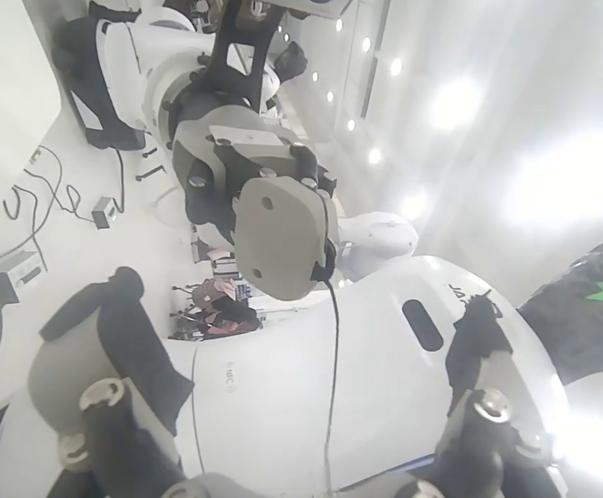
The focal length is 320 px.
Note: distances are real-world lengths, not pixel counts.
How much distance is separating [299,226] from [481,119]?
16.284 ft

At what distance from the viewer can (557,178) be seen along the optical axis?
352.1cm

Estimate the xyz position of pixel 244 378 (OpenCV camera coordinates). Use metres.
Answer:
(-0.064, 0.148, 0.345)

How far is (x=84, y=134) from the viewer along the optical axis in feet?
7.639

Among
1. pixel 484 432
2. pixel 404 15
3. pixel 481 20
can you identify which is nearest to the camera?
pixel 484 432

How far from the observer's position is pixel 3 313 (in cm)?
131.1

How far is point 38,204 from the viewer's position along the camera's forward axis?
169.6 cm

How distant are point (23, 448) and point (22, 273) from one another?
1411 mm

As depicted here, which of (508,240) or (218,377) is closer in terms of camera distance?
(218,377)

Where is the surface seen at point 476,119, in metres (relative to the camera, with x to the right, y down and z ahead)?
(2.263, -1.613, 4.302)

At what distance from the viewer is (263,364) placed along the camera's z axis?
1.170ft

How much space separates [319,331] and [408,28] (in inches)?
236.38

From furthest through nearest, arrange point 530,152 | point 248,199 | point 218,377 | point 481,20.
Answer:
point 481,20 > point 530,152 > point 218,377 > point 248,199

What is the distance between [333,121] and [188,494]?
7331 millimetres

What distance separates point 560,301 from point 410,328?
0.813 feet

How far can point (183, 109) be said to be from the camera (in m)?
0.220

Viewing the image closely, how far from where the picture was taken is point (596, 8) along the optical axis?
3.222m

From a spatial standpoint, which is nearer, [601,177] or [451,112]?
[601,177]

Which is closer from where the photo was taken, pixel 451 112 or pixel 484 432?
pixel 484 432

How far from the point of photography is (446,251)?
4.816m

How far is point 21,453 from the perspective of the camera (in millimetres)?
288

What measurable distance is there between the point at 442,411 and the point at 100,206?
2.598 metres

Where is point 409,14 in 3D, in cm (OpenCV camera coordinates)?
(159.9, -332.9, 512.1)
